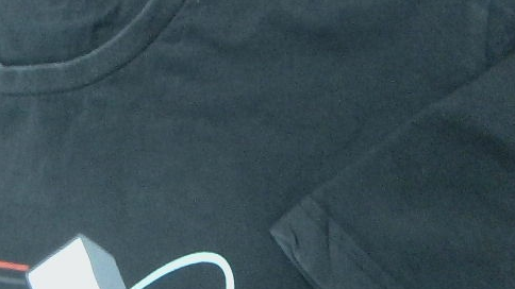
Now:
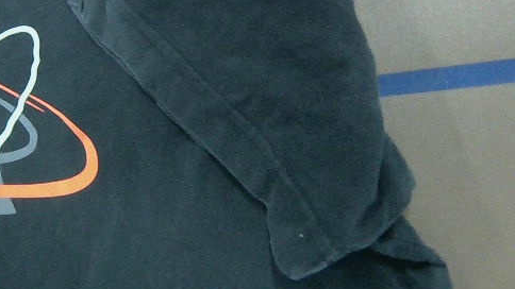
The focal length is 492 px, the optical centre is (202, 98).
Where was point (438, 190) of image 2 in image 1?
out of view
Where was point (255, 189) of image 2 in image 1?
out of view
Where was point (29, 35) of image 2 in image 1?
[217, 266]
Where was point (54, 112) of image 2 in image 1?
out of view
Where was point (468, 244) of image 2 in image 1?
out of view
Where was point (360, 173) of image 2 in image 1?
out of view
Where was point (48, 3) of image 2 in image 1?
[242, 229]
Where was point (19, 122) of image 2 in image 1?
out of view
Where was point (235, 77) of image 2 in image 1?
out of view
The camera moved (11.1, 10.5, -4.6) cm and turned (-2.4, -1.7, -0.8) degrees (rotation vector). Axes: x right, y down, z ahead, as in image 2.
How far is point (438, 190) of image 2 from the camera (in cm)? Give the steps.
Same point in image 1: out of view, so can't triangulate
Estimated depth ≈ 20.8 cm
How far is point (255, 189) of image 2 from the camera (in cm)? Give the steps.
Same point in image 1: out of view, so can't triangulate
Estimated depth ≈ 22.1 cm
